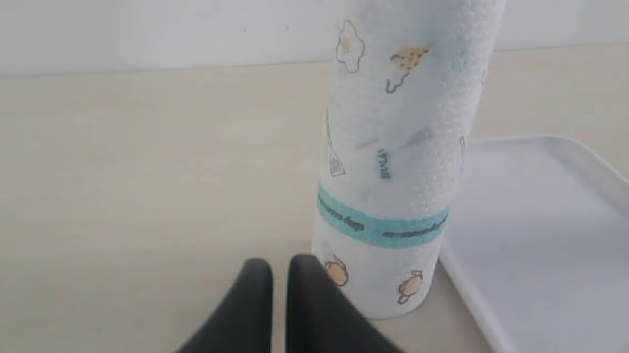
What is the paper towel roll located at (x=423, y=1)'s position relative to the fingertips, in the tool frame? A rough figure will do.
right 60 millimetres; up 62 millimetres; forward 143 millimetres

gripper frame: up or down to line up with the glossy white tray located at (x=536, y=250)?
down

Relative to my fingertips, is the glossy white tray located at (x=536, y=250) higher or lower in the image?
higher

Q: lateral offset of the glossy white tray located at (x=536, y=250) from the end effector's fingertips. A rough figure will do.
right 185 millimetres

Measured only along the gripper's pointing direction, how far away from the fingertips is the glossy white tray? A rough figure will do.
approx. 248 millimetres

